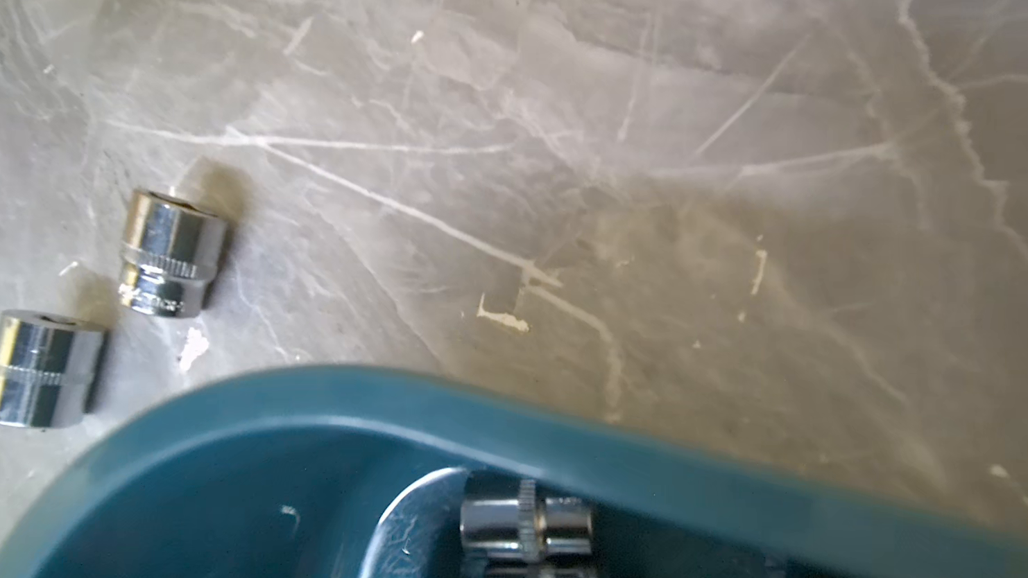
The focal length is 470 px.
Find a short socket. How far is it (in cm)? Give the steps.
Pixel: (173, 235)
Edge pixels: (155, 315), (182, 201)
Size in pixels = √((182 - 155)² + (315 - 201)²) = 117 px
Physical size ≈ 2.7 cm
Depth = focal length × physical size / size in pixels = 470 × 2.7 / 117 = 10.8 cm
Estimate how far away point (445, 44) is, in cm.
11.7
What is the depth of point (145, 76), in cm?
13.4
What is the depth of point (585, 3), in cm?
11.1
